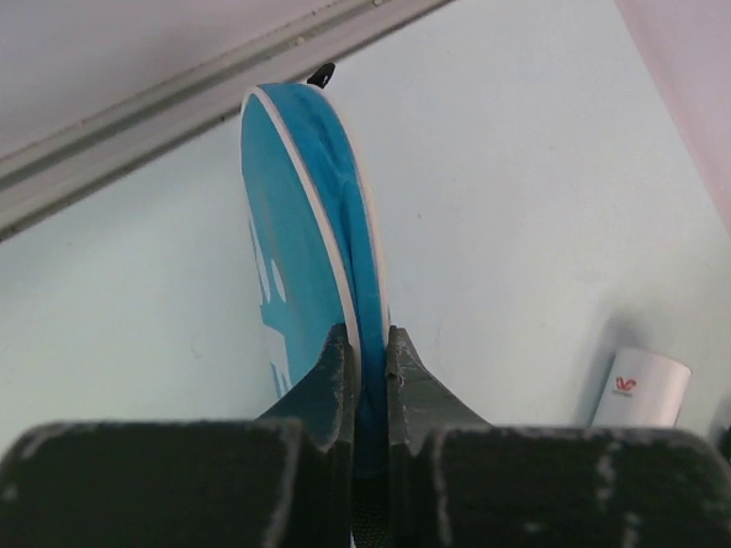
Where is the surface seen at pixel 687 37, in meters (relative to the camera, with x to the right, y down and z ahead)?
(0.324, -0.238, 0.474)

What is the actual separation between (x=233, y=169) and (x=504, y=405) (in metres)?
0.31

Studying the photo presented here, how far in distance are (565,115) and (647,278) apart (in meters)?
0.19

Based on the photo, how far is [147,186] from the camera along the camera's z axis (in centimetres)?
34.3

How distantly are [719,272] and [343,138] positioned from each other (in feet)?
1.90

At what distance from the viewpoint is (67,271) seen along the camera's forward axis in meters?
0.32

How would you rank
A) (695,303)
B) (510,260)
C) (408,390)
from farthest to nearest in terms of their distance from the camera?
(695,303) > (510,260) > (408,390)

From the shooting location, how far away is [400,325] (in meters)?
0.40

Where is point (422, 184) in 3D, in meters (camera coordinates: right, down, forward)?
(0.049, -0.077, 0.415)

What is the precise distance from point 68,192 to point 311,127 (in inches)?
10.89

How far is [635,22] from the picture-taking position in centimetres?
50.3

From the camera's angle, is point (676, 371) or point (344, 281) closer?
point (344, 281)

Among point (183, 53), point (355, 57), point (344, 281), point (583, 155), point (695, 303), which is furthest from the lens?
point (695, 303)

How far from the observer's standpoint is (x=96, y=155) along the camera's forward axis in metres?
0.35

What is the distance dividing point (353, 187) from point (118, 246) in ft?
0.86

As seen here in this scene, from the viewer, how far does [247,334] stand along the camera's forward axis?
1.178 ft

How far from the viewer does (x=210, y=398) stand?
0.35m

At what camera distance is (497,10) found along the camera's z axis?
45.3cm

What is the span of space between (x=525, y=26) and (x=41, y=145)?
0.43m

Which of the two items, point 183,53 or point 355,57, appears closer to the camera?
point 183,53

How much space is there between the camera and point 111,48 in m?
0.31

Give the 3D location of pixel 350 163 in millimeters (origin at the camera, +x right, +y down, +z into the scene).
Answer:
(-4, -30, 133)

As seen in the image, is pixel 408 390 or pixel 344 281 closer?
pixel 408 390
